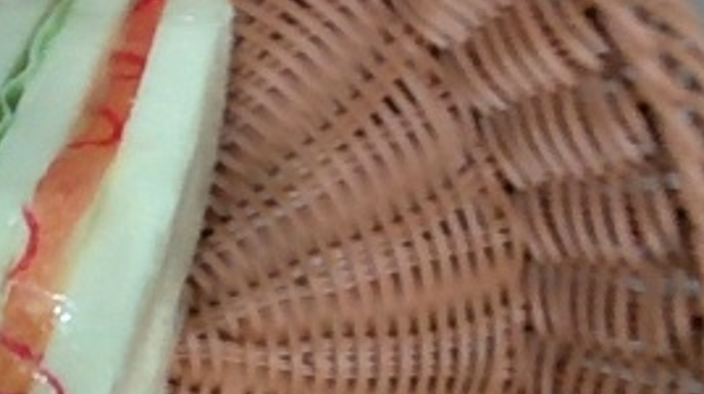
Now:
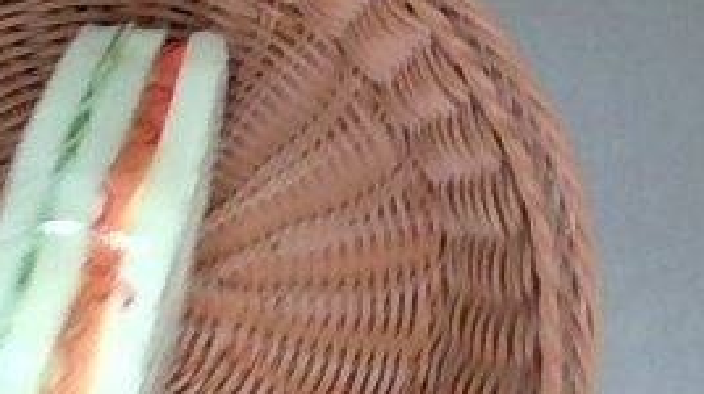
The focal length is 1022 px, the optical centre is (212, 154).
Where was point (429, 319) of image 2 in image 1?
[506, 372]
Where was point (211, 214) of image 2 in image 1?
[208, 239]
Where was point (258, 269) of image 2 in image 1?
[276, 315]
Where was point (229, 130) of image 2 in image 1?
[234, 116]
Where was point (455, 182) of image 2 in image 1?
[554, 184]
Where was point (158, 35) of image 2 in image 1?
out of view
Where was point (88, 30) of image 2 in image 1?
out of view
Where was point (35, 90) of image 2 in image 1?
out of view
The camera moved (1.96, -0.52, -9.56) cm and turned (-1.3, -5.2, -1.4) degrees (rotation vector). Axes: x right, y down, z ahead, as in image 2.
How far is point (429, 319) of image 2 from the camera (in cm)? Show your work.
Match in image 1: (506, 372)
Lens distortion: small
Without the rotation = (506, 372) rotated by (1.3, 5.2, 1.4) degrees = (602, 363)
Shift in x = 602 − 429 = 173 px
Pixels from centre = 602 − 212 = 390 px
Depth = (focal length × move right − pixels from centre × move ahead) / shift = (1022 × 1.96 − 390 × (-9.56)) / 173 = (2003.12 − (-3728.4)) / 173 = 5731.52 / 173 = 33.1 cm
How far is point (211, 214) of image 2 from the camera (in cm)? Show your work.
Match in image 1: (208, 239)
Lens distortion: small
Without the rotation = (208, 239) rotated by (1.3, 5.2, 1.4) degrees = (299, 217)
Shift in x = 299 − 211 = 88 px
Pixels from centre = 299 − 212 = 87 px
Depth = (focal length × move right − pixels from centre × move ahead) / shift = (1022 × 1.96 − 87 × (-9.56)) / 88 = (2003.12 − (-831.72)) / 88 = 2834.84 / 88 = 32.2 cm
